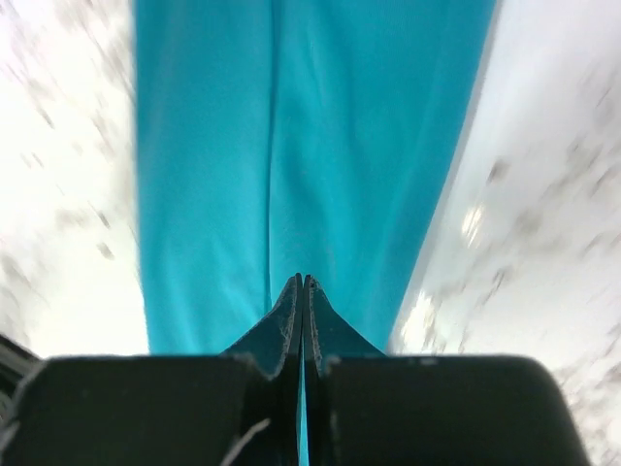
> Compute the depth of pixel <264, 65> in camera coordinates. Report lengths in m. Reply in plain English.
Pixel <264, 65> sits 0.209 m from the camera.
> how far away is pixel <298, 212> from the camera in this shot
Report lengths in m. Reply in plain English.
The z-distance from the camera to pixel <298, 212> is 0.226 m.
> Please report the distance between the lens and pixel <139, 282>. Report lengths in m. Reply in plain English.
Pixel <139, 282> appears at a camera distance of 0.283 m.
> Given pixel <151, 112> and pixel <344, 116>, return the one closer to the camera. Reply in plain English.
In this photo, of pixel <151, 112> and pixel <344, 116>, the one closer to the camera is pixel <344, 116>.
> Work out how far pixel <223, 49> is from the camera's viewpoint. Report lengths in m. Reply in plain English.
Looking through the camera, pixel <223, 49> is about 0.212 m away.
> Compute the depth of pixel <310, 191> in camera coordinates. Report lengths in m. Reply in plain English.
In this image, the depth of pixel <310, 191> is roughly 0.223 m.
